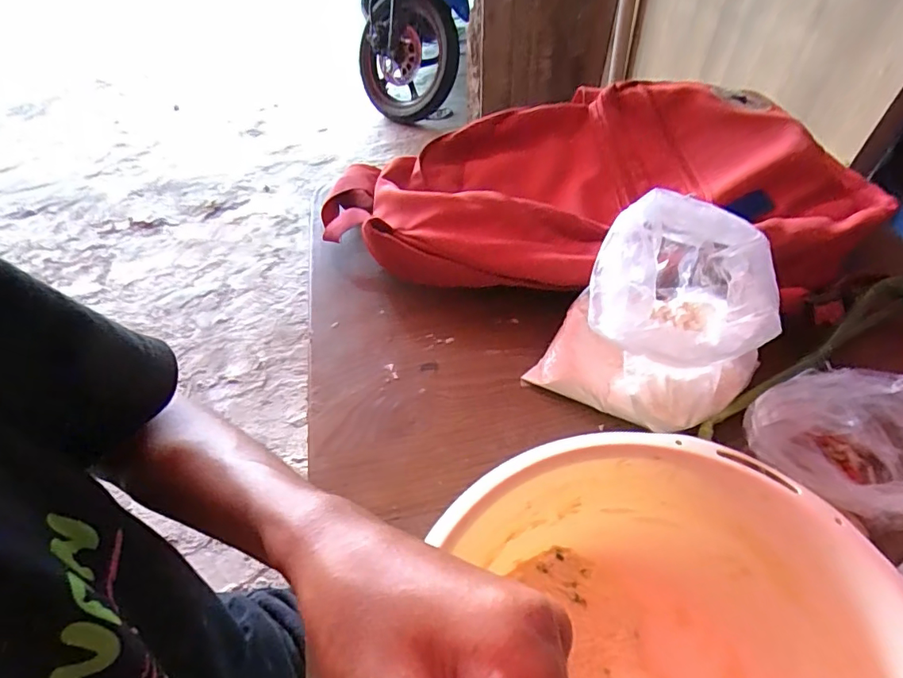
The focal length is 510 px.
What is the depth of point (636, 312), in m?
0.324
